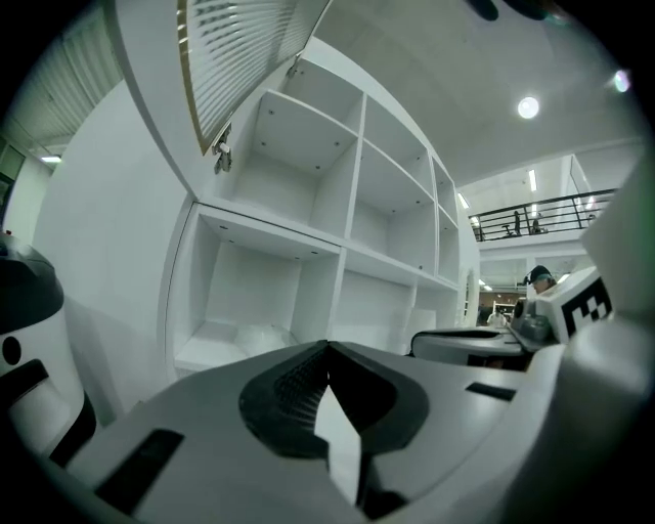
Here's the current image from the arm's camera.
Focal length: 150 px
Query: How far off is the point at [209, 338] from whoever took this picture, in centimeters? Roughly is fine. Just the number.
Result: 28
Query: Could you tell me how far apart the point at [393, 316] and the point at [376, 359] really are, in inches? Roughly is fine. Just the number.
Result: 31
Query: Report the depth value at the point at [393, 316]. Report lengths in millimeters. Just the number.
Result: 754
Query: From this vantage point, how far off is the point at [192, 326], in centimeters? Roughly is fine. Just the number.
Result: 26
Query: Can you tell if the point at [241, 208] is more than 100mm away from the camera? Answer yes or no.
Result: yes
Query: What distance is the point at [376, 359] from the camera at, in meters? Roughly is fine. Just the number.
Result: 0.08
